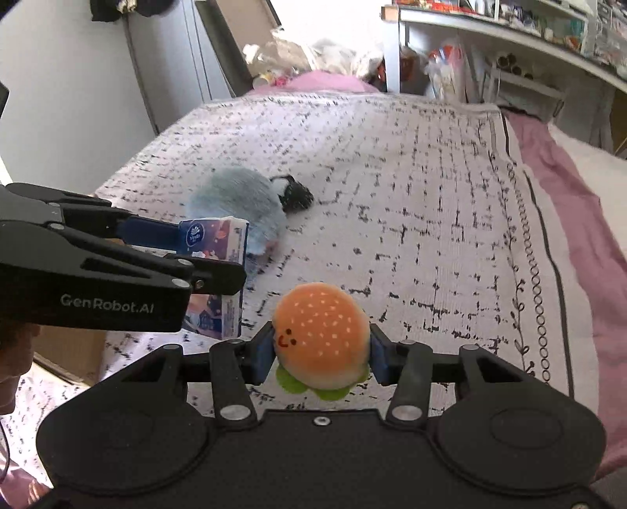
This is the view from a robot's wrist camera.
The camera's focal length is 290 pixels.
Query: Which of these is closer to the viewer: the grey plush at (238,199) or the orange burger plush at (321,336)?
Result: It's the orange burger plush.
Query: I want to know how far pixel (384,98) is from the camera.
Result: That's 553 millimeters.
Query: Which is nearest the camera out of pixel (547,109) and pixel (259,261)?
Result: Pixel (259,261) is nearer the lens.
